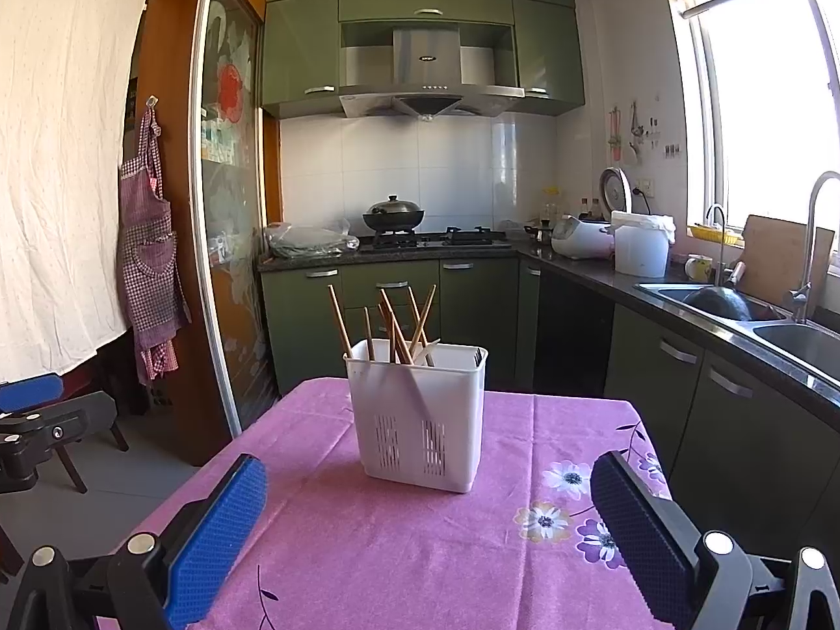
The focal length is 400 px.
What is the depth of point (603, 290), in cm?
111.6
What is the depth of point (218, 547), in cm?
8.3
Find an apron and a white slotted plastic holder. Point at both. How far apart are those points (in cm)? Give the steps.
Apron: pixel (151, 285), depth ≈ 116.1 cm
White slotted plastic holder: pixel (418, 418), depth ≈ 40.7 cm
Difference across the image ≈ 99.6 cm
Depth difference = 116.1 − 40.7 = 75.4 cm
Distance = √(difference across the image² + depth difference²) = √(99.6² + 75.4²) = 124.9 cm
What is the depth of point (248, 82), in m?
1.522
